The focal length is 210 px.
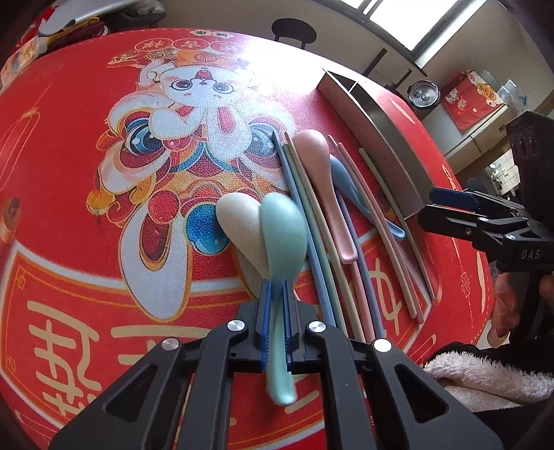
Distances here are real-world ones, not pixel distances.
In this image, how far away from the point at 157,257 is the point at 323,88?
0.354 meters

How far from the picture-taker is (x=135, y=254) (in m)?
0.119

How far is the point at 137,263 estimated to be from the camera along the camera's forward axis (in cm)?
11.8

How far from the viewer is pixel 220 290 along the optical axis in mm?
133

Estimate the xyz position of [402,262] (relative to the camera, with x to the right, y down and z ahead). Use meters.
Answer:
(0.135, 0.034, 0.196)

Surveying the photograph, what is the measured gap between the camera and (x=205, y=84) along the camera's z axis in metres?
0.214

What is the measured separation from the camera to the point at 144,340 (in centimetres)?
10.1

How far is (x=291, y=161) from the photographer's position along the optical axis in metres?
0.196

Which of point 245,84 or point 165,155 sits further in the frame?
point 245,84

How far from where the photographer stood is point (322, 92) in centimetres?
30.8

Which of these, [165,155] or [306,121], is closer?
[165,155]

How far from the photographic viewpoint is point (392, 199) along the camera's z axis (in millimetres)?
244

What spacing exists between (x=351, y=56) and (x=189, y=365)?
5.349 ft

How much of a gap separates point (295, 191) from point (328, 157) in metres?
0.051

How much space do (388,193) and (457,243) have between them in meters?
0.244

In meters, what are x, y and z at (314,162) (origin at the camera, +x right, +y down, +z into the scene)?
(0.037, -0.063, 0.191)

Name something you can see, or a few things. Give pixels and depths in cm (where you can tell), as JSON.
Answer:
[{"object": "red printed table mat", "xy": [69, 173]}, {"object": "cream-white plastic spoon", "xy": [237, 222], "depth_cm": 13.9}]

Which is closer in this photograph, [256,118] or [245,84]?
[256,118]
